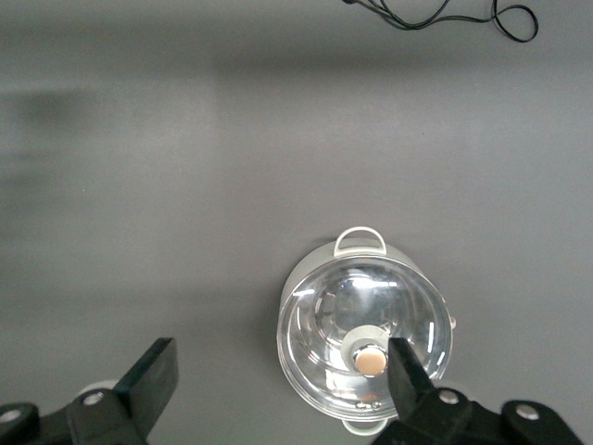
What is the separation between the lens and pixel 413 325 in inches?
22.41

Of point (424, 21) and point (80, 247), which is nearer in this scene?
point (424, 21)

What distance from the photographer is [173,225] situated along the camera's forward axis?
612 mm

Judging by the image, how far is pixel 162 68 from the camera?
58.0 centimetres

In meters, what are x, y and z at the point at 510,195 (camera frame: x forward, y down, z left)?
(0.592, -0.048, -0.351)

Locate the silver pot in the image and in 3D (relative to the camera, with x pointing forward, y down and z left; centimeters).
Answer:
(367, 344), at (44.3, 14.9, -8.5)

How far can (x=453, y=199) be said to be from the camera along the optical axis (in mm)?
595

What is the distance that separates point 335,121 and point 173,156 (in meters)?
0.275

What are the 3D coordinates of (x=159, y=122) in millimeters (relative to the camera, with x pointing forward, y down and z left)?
(591, -167, 230)

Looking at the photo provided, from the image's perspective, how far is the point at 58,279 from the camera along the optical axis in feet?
2.067

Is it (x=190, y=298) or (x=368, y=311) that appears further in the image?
(x=190, y=298)

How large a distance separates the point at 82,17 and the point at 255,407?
72.6cm

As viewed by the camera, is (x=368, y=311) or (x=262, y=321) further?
(x=262, y=321)

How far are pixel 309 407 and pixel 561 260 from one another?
50.7 centimetres

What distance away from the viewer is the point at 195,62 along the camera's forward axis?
0.578 metres

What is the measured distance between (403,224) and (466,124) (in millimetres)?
191

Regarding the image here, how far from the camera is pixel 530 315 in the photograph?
0.617 metres

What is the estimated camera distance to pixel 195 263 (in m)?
0.620
